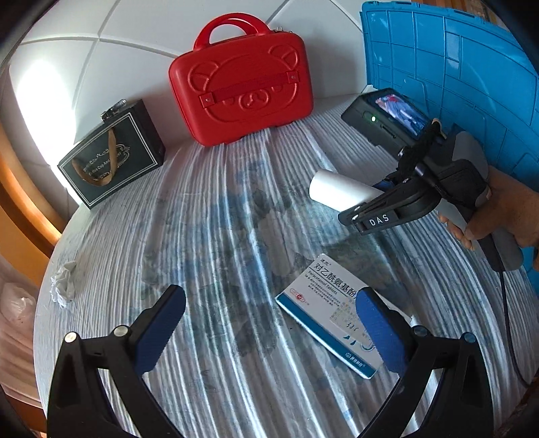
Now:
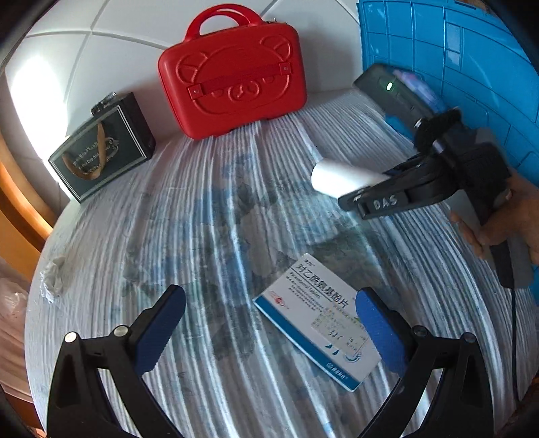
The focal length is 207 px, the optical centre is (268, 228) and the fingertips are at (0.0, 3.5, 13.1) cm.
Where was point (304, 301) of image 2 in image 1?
[323, 297]
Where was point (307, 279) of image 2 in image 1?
[324, 277]
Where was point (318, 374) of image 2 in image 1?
[336, 365]
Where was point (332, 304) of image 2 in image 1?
[348, 299]
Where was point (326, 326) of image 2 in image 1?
[343, 319]
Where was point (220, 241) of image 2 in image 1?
[239, 244]
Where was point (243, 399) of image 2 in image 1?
[266, 392]
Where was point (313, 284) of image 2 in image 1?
[329, 281]
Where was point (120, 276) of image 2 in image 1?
[138, 280]
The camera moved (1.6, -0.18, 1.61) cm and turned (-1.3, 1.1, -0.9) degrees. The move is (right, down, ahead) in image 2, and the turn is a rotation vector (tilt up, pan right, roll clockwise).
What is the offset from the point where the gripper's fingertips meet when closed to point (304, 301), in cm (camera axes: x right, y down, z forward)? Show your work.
Match in image 1: (323, 297)
Lens distortion: too large to triangulate
Depth ≈ 17.2 cm
Right of the camera ≈ 3.2 cm
Down from the camera ≈ 6.5 cm
Offset = (right, down, depth) - fingertips = (3.2, 6.5, 17.2) - (0.0, 3.5, 13.1) = (3.2, 3.0, 4.1) cm
Between the fingers? no
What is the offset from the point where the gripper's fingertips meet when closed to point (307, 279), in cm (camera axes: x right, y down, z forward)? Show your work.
Match in image 1: (324, 277)
Lens distortion: too large to triangulate
Depth ≈ 18.4 cm
Right of the camera ≈ 3.6 cm
Down from the camera ≈ 4.7 cm
Offset = (right, down, depth) - fingertips = (3.6, 4.7, 18.4) - (0.0, 3.5, 13.1) = (3.6, 1.2, 5.3) cm
Between the fingers? no
